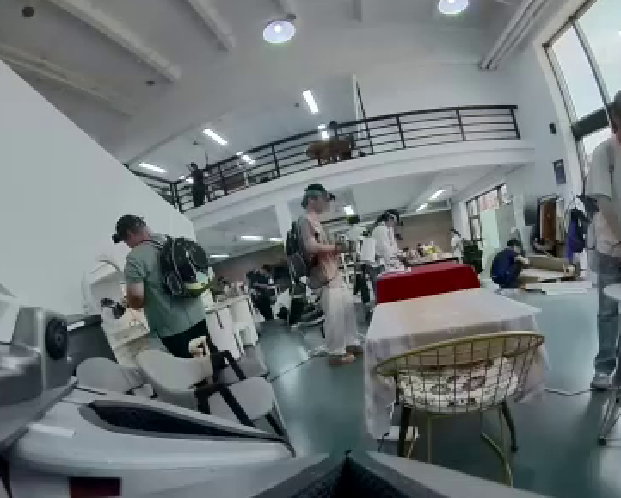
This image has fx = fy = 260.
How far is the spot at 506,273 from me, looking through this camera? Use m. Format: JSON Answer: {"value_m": 3.501}
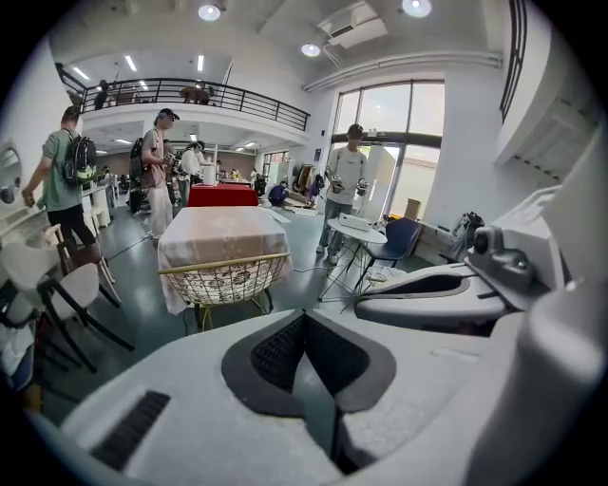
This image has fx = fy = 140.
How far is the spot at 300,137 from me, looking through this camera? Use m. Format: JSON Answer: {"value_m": 4.521}
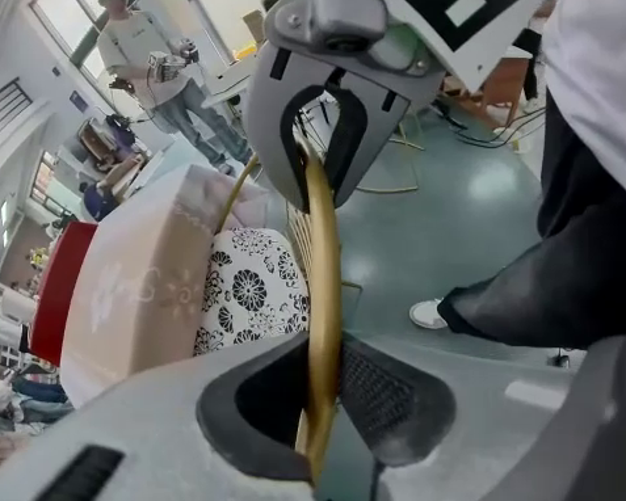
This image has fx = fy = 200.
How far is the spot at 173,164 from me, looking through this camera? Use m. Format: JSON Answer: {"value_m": 2.289}
